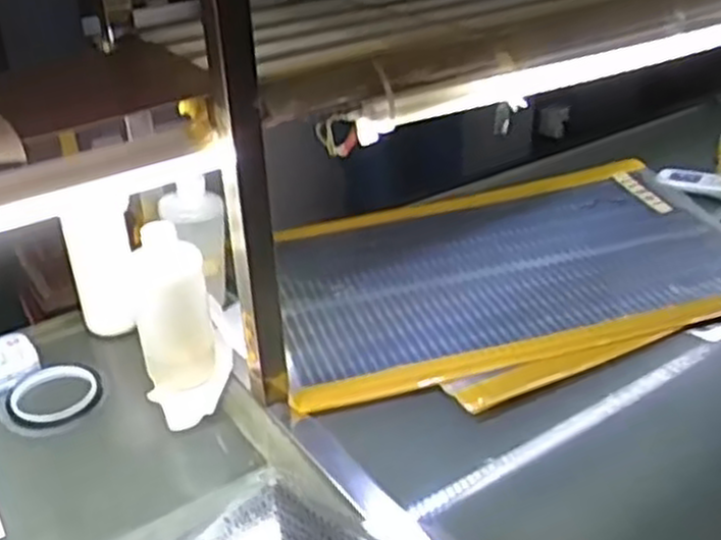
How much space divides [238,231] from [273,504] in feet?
0.782

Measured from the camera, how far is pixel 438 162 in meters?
2.311

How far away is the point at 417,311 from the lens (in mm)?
1053

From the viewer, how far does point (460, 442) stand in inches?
33.64

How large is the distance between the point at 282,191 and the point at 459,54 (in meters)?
1.794

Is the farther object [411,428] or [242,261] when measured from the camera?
[411,428]

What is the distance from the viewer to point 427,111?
75.5 cm

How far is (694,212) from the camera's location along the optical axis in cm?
116.6

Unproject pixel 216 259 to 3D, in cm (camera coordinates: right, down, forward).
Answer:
(-16.4, -1.2, 90.6)

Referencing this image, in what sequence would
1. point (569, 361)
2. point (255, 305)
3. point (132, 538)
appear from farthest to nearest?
1. point (569, 361)
2. point (255, 305)
3. point (132, 538)

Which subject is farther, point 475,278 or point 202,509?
point 475,278

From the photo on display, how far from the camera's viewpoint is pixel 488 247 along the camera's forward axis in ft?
3.627

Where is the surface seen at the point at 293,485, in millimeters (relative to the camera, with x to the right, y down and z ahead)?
(-59, 190, 703)

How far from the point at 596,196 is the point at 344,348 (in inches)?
20.03

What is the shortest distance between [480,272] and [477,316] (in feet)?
0.233

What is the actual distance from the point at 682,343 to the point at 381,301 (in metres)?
0.365

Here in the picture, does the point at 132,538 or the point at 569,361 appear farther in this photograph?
the point at 569,361

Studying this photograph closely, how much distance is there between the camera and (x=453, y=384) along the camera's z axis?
824 mm

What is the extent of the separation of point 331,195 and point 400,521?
183.3 cm

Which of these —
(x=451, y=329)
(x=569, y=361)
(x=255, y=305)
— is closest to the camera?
(x=255, y=305)

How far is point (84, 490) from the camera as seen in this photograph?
2.336 feet

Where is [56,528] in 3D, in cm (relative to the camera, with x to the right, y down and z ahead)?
(-25.5, 21.7, 66.3)

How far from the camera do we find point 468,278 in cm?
106.9
